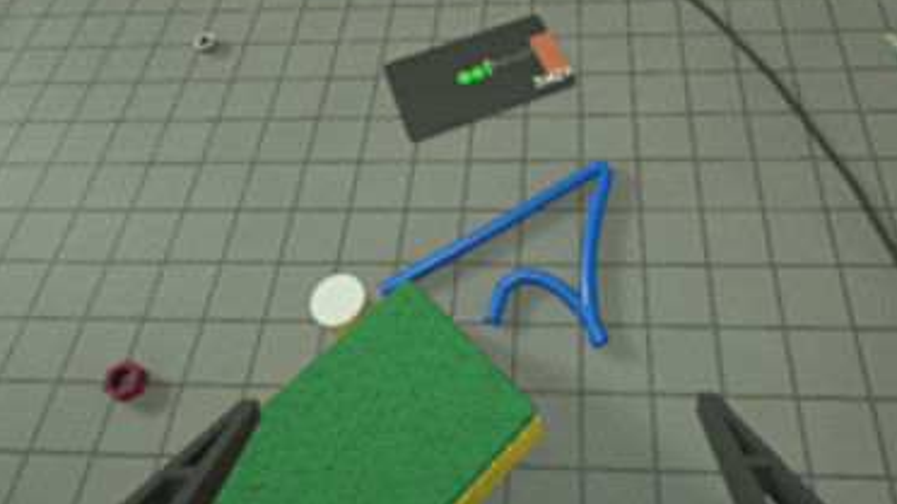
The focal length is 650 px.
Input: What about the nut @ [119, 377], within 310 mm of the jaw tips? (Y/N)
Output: Y
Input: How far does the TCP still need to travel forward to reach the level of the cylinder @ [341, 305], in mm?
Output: 75 mm forward.
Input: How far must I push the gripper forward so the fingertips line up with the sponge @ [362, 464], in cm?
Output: About 3.0 cm, forward only.
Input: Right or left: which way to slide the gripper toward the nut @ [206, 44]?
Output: Hmm, left.
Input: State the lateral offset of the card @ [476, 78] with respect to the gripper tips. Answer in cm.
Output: That's 1.1 cm to the left.
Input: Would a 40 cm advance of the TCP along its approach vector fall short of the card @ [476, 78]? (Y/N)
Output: N
